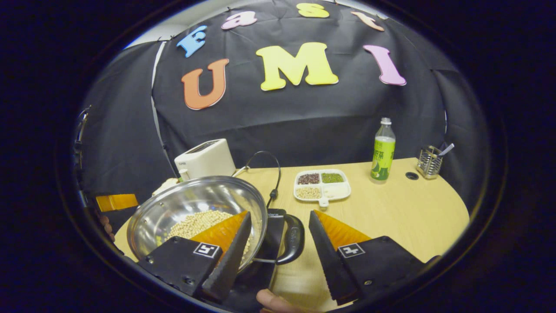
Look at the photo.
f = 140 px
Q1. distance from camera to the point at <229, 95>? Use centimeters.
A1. approx. 58.1 centimeters

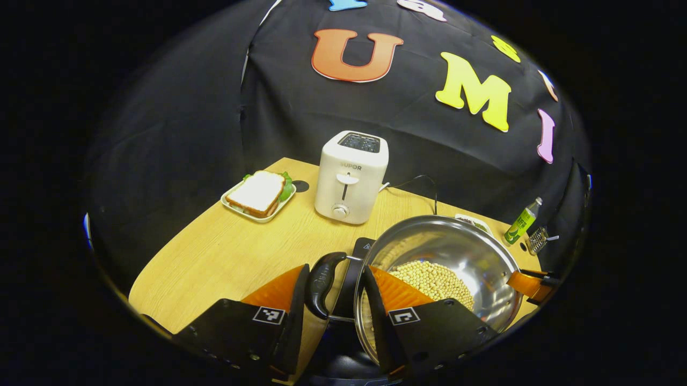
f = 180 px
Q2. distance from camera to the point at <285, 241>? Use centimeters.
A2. approx. 26.4 centimeters

